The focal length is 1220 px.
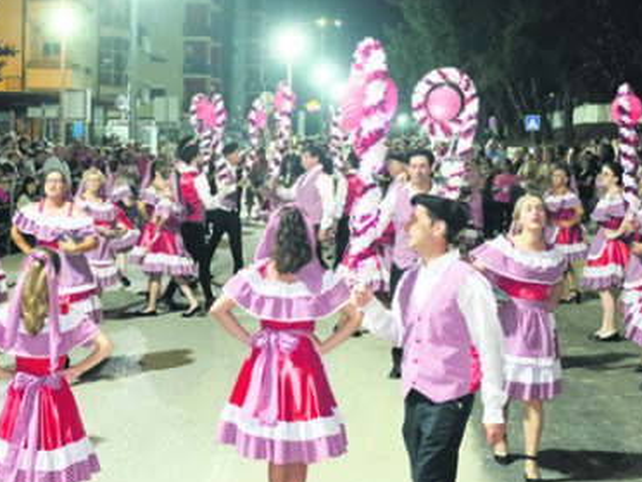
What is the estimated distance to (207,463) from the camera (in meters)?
8.15

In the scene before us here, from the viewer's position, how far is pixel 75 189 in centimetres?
2711

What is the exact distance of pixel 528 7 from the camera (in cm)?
5890

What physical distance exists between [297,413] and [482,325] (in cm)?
131

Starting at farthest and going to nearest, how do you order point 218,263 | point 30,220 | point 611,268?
point 218,263 > point 611,268 > point 30,220

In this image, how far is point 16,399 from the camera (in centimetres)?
611

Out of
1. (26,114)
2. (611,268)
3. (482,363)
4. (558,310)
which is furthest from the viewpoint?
(26,114)

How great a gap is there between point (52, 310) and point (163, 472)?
207 centimetres

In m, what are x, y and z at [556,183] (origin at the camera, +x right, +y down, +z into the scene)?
(2.81, -0.68, 14.81)

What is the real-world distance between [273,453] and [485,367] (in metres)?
1.39

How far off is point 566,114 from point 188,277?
4501cm

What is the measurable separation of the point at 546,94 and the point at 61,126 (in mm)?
36053

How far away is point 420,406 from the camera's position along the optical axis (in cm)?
565

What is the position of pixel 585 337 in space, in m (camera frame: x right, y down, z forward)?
(3.01, 1.10, 14.12)

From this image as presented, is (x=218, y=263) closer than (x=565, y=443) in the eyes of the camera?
No

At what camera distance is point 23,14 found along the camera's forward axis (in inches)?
2192

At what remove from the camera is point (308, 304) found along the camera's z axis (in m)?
6.49

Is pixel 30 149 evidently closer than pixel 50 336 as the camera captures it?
No

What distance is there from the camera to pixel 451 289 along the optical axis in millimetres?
5564

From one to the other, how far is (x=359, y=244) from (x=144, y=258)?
15.8ft

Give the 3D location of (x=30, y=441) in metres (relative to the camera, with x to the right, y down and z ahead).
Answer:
(-1.45, 1.00, 5.98)

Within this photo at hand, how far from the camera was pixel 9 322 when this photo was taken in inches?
243

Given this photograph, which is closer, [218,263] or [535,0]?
[218,263]
